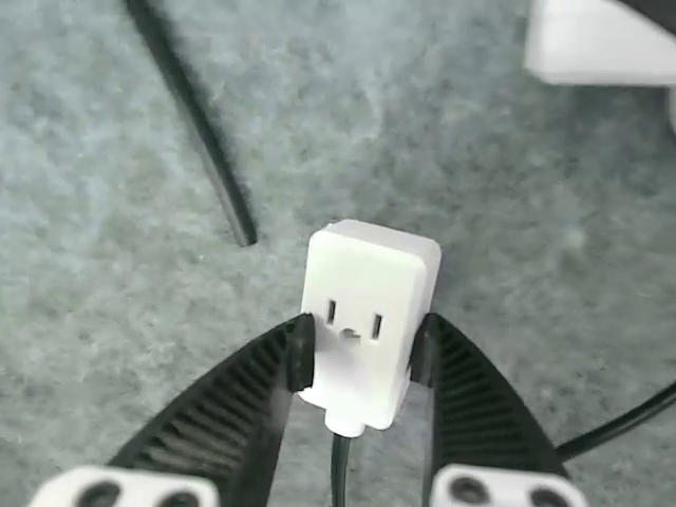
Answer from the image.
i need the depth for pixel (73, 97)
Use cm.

The camera is 11.9 centimetres from pixel (73, 97).

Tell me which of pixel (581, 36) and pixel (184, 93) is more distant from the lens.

Farther: pixel (184, 93)

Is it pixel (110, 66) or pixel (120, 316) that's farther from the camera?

That's pixel (120, 316).

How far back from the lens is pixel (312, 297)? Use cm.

I'd say 12.1 centimetres.

